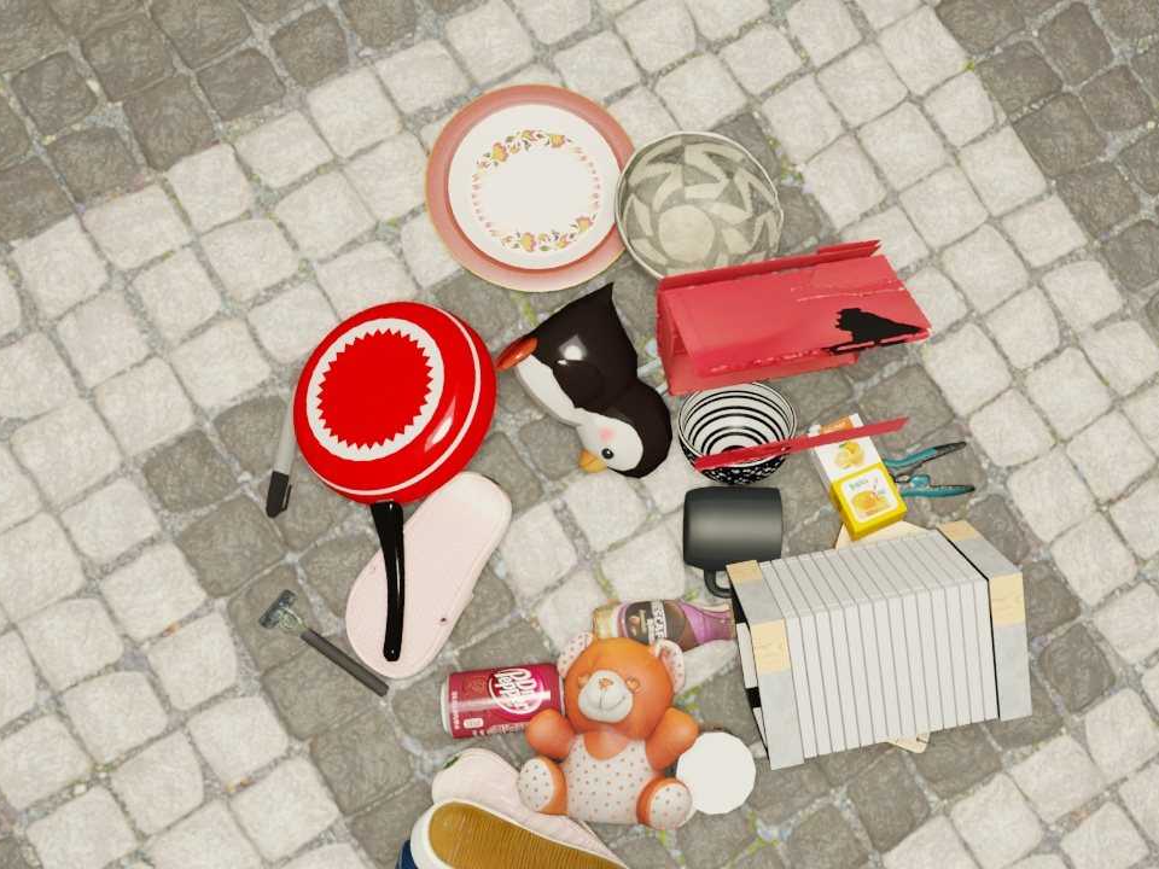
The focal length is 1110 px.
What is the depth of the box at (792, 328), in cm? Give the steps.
Edges: (657, 341), (910, 292)
True size ≈ 23.7 cm
Size in pixels = sqrt((910 - 657)^2 + (341 - 292)^2) = 258 px
Distance = focal length * true size / size in pixels = 1110 * 23.7 / 258 = 102.0 cm
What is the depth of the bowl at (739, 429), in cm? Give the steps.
Edges: (674, 433), (796, 433)
True size ≈ 12.5 cm
Size in pixels = 796 - 674 = 122 px
Distance = focal length * true size / size in pixels = 1110 * 12.5 / 122 = 113.7 cm
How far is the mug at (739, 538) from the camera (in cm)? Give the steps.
Edges: (728, 485), (728, 597)
True size ≈ 11.4 cm
Size in pixels = 597 - 485 = 112 px
Distance = focal length * true size / size in pixels = 1110 * 11.4 / 112 = 113.0 cm
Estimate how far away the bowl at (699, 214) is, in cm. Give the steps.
Edges: (615, 205), (781, 205)
True size ≈ 17.4 cm
Size in pixels = 781 - 615 = 166 px
Distance = focal length * true size / size in pixels = 1110 * 17.4 / 166 = 116.3 cm
